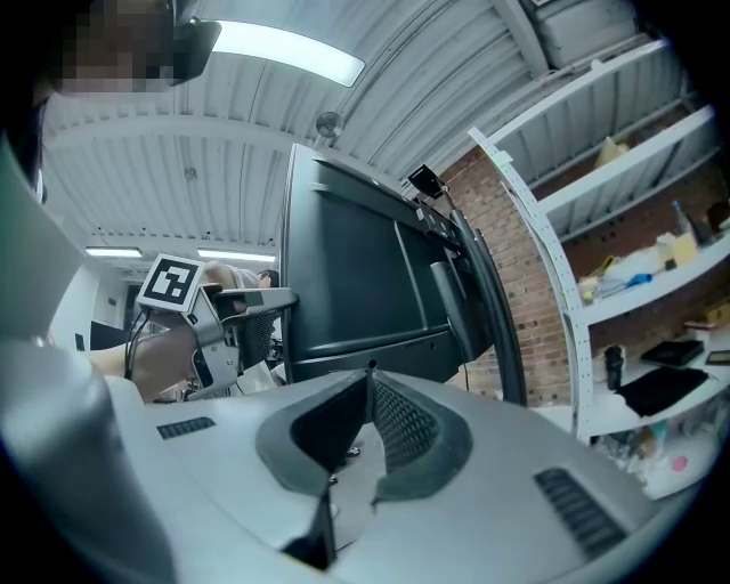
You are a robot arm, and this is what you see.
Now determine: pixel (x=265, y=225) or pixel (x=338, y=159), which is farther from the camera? pixel (x=265, y=225)
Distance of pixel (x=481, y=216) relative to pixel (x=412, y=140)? about 1.09 m
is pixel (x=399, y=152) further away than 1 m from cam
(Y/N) Y
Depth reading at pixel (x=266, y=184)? about 1.66 m
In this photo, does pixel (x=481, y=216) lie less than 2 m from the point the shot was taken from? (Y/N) Y
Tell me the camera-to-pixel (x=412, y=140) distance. about 1.45 m
